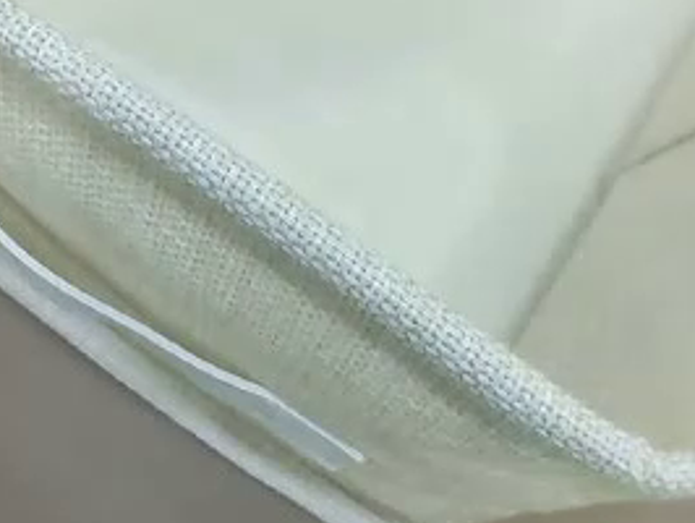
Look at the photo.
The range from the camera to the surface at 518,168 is 0.30 m.
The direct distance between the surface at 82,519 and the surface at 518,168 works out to 0.17 m.
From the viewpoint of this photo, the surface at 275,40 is 0.29 m away.
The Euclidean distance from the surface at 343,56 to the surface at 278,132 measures 0.04 m.
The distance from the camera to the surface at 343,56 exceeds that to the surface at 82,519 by 0.06 m.
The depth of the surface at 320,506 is 0.25 m.
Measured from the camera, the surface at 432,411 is 0.14 m away.
